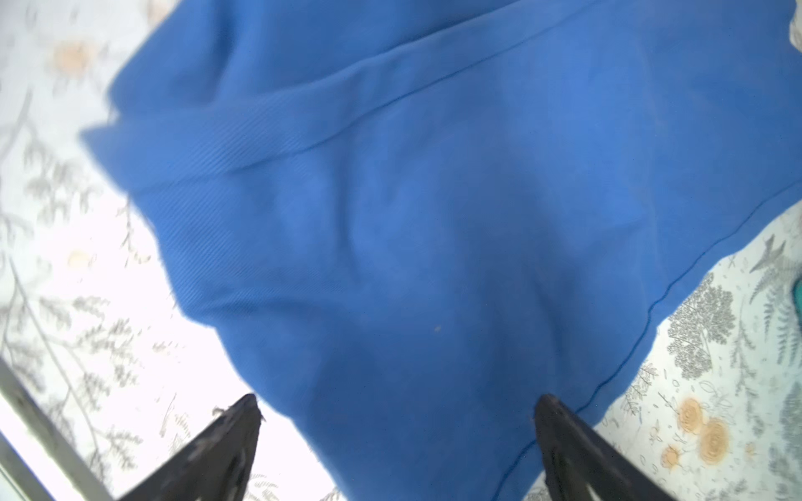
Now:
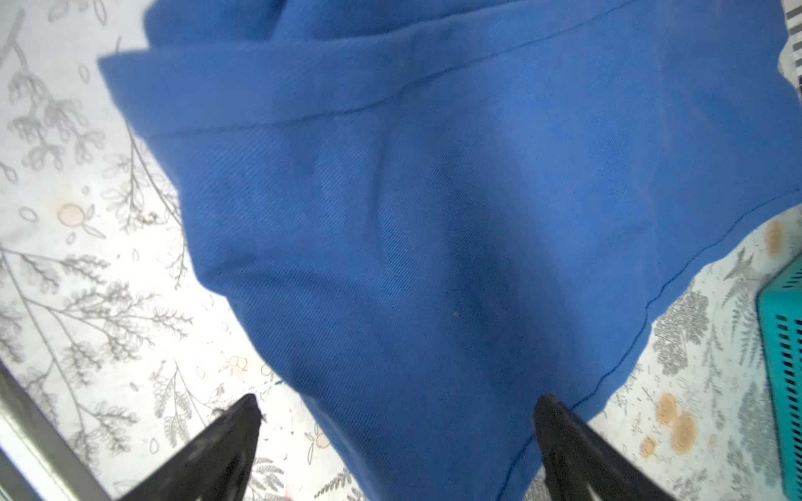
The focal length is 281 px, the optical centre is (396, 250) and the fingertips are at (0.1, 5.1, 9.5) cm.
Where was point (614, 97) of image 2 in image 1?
[596, 95]
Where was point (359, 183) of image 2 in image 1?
[323, 212]
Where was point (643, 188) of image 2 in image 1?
[635, 184]
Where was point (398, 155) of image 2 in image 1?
[363, 181]
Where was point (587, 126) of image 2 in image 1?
[568, 128]
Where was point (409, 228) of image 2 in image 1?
[381, 249]
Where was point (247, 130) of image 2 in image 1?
[205, 180]
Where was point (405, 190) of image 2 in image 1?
[374, 212]
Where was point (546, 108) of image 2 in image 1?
[516, 114]
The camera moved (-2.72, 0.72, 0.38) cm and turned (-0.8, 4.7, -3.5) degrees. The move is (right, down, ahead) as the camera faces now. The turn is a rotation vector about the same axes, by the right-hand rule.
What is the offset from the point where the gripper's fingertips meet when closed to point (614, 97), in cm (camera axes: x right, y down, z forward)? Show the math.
Match in image 1: (596, 95)
Lens distortion: small
With the camera's turn undone = (596, 95) rotated by (0.8, -4.7, 3.5) degrees = (573, 110)
Parallax in x = 573 - 614 = -41 px
Pixels from centre = 573 - 396 = 177 px
Depth = (focal length × move right - pixels from centre × move ahead) / parallax = (281 × (-2.72) - 177 × 0.38) / (-41) = (-764.32 - 67.26) / (-41) = -831.58 / (-41) = 20.3 cm
Right of the camera ≈ 15.8 cm
Down from the camera ≈ -10.3 cm
Offset = (right, down, depth) - fingertips = (15.8, -10.3, 20.3) - (0.1, 5.1, 9.5) = (15.7, -15.4, 10.8) cm
Would the fingertips close on that exact spot? no
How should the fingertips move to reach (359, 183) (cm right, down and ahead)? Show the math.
Match in image 1: (323, 212)
Lens distortion: small
With the camera's turn undone = (323, 212) rotated by (0.8, -4.7, 3.5) degrees = (300, 202)
Parallax in x = 300 - 359 = -59 px
Pixels from centre = 300 - 396 = -96 px
Depth = (focal length × move right - pixels from centre × move ahead) / parallax = (281 × (-2.72) - (-96) × 0.38) / (-59) = (-764.32 - (-36.48)) / (-59) = -727.84 / (-59) = 12.3 cm
Right of the camera ≈ -1.6 cm
Down from the camera ≈ -2.7 cm
Offset = (right, down, depth) - fingertips = (-1.6, -2.7, 12.3) - (0.1, 5.1, 9.5) = (-1.7, -7.8, 2.8) cm
Would the fingertips close on that exact spot? no
